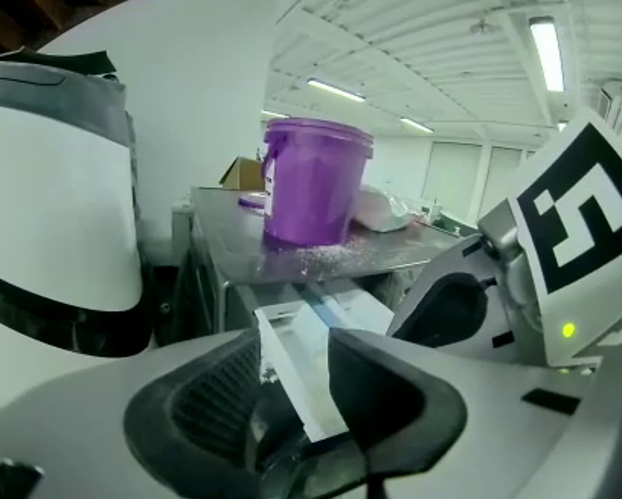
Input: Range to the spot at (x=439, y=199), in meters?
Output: about 5.68 m
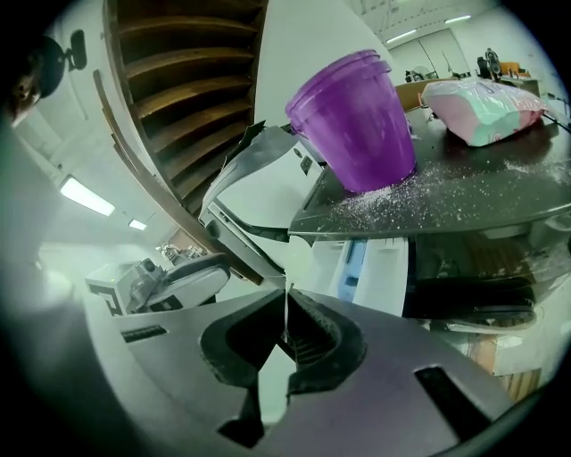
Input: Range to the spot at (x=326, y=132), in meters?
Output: about 0.15 m
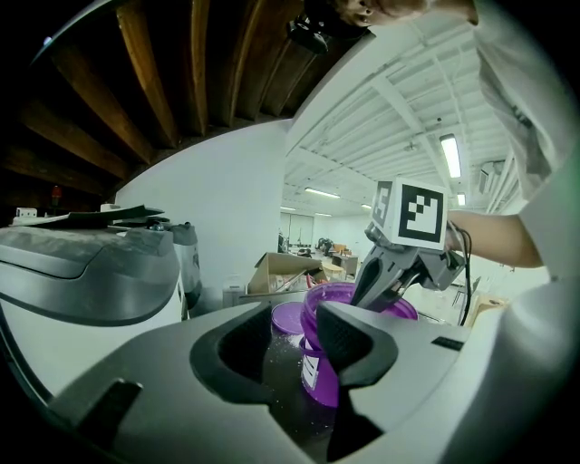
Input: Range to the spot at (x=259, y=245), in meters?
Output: about 1.52 m
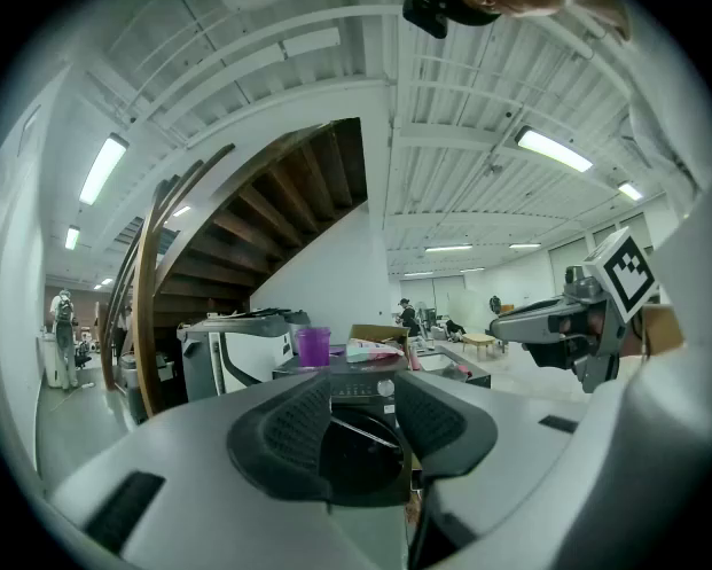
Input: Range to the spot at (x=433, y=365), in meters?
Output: about 1.47 m
